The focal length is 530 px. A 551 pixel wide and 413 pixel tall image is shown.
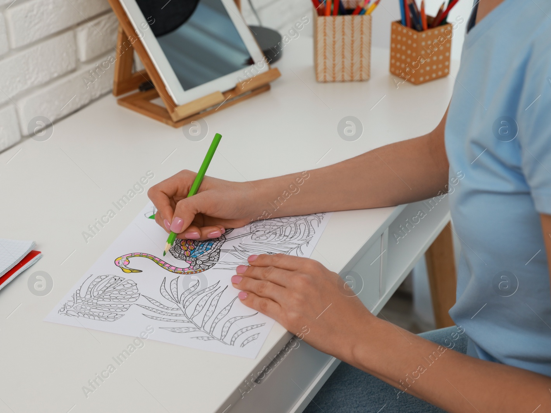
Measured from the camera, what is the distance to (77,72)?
106 cm

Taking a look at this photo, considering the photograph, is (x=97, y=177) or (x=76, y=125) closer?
(x=97, y=177)

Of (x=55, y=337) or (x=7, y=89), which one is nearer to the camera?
(x=55, y=337)

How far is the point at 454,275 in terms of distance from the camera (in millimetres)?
1356

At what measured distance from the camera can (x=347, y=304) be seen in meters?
0.61

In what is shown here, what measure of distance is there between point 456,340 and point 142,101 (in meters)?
0.74

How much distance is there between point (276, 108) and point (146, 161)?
0.29m

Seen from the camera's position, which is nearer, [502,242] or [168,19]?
[502,242]

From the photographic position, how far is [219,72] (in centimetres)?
106

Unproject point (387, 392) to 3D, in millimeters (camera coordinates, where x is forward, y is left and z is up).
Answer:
(740, -155, -259)

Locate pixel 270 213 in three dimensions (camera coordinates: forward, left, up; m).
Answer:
(0.75, 0.01, -0.01)

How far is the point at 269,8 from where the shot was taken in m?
1.48

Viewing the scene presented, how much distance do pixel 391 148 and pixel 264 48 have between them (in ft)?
1.67

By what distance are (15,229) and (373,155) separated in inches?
20.6

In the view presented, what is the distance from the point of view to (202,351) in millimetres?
551

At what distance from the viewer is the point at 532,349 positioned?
570 mm

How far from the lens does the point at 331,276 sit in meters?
0.62

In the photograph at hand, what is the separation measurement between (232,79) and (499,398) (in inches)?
30.5

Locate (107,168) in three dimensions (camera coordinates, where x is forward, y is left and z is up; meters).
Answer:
(0.89, 0.28, 0.06)

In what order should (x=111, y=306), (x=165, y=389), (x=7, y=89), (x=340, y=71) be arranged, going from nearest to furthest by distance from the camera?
(x=165, y=389) → (x=111, y=306) → (x=7, y=89) → (x=340, y=71)

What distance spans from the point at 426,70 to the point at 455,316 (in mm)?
625

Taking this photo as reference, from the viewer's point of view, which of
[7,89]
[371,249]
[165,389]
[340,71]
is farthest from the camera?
[340,71]

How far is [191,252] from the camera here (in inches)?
27.5
